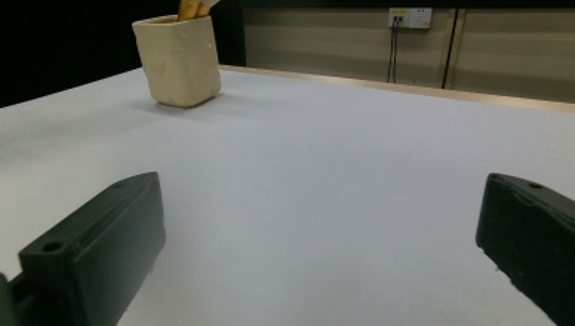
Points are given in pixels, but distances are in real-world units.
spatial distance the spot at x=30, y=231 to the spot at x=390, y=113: 14.0 inches
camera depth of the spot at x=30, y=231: 9.2 inches
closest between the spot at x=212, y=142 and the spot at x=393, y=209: the spot at x=393, y=209
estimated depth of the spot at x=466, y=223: 8.3 inches
